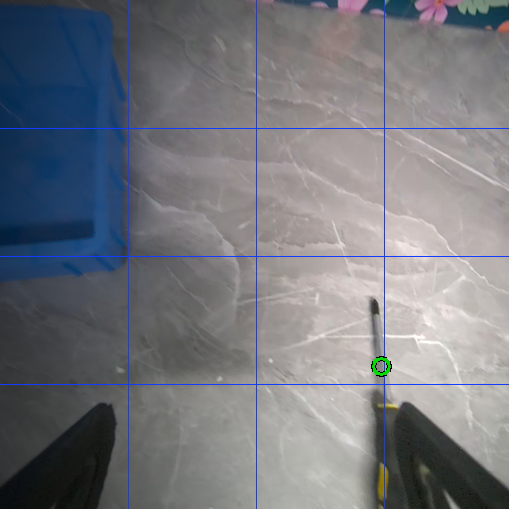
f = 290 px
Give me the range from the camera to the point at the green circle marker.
The camera sees the point at the green circle marker at a depth of 21.9 centimeters.

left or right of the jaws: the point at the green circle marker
Compared with the jaws, the point at the green circle marker is off to the right.

